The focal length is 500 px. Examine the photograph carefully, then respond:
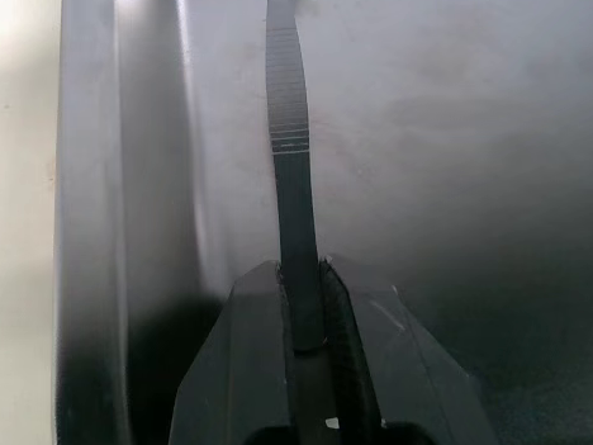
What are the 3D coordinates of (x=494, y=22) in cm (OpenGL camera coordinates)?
(5.3, 5.4, -13.7)

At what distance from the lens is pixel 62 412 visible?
0.229 ft

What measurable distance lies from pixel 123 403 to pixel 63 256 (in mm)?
26

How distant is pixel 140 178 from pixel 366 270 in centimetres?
5.2

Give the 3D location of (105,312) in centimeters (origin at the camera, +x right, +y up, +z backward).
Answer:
(-3.0, -1.4, -7.7)

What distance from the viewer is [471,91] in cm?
12.8

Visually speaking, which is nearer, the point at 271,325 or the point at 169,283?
the point at 271,325

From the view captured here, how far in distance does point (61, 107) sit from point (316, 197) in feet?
0.189

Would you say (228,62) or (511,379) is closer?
(511,379)

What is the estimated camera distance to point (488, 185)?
4.61 inches

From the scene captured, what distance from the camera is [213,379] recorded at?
6.4 cm

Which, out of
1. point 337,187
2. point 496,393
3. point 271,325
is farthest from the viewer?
point 337,187

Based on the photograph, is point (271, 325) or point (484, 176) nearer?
point (271, 325)

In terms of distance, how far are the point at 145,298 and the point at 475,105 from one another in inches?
3.57

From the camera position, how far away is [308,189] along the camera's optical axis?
11.4 centimetres

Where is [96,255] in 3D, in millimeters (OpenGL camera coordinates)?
(-34, -6, -82)

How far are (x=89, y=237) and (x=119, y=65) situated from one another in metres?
0.049

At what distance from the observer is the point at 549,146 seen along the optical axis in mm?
122

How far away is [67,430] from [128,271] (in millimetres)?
30

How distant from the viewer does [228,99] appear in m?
0.124

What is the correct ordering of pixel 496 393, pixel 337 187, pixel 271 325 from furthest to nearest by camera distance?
pixel 337 187
pixel 496 393
pixel 271 325

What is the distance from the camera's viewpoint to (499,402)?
0.094 meters

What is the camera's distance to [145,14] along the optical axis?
0.126 meters
